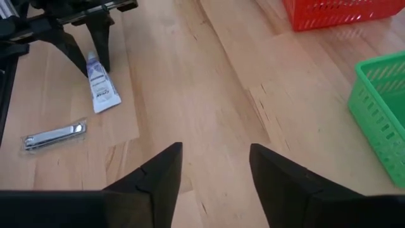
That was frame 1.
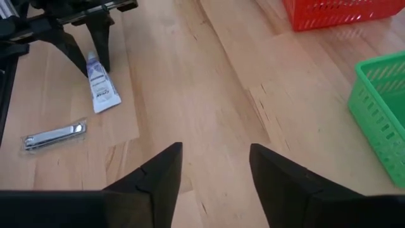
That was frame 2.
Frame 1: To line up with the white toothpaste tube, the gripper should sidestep left.
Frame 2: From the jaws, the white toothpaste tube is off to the left as seen in the photo.
